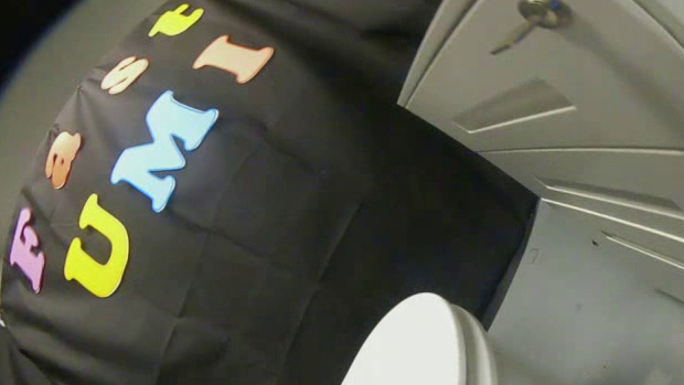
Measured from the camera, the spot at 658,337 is forty centimetres away.
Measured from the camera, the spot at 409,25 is one hundred two centimetres away.
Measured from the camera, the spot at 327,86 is one hundred seventeen centimetres away.
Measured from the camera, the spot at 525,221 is one hundred sixteen centimetres away.
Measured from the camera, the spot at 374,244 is one hundred nine centimetres away.
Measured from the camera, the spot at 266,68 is one hundred seventeen centimetres away.
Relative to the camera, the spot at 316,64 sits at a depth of one hundred nineteen centimetres.
